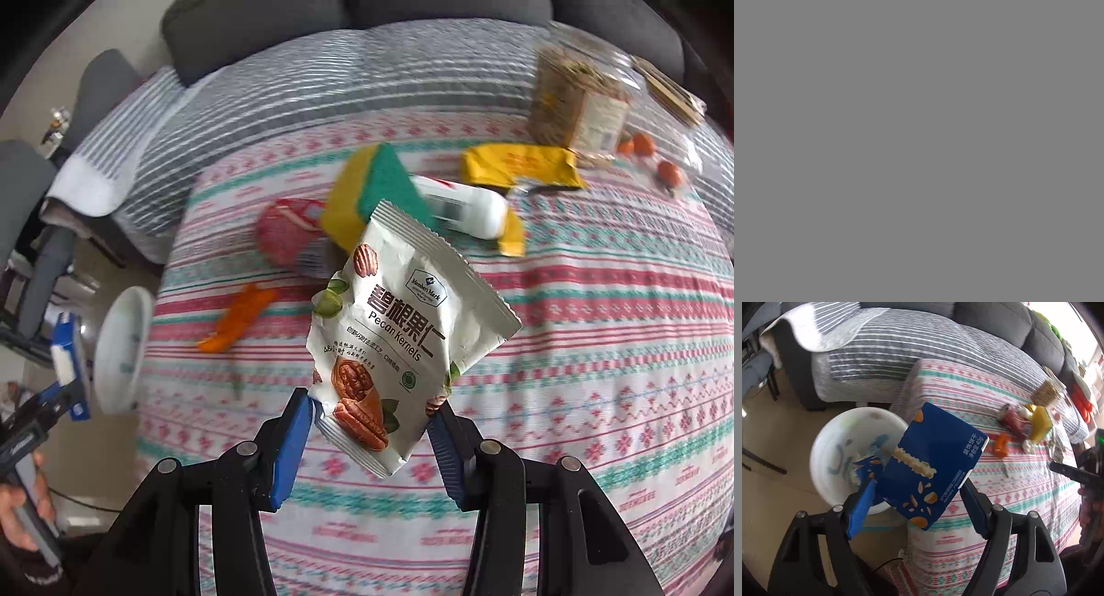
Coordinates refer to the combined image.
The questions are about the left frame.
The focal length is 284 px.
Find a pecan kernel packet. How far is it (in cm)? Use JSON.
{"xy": [404, 339], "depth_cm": 11.3}
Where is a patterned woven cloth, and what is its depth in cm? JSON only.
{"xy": [596, 366], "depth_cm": 14.7}
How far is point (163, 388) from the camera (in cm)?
22.3
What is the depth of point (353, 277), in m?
0.115
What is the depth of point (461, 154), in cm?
23.9
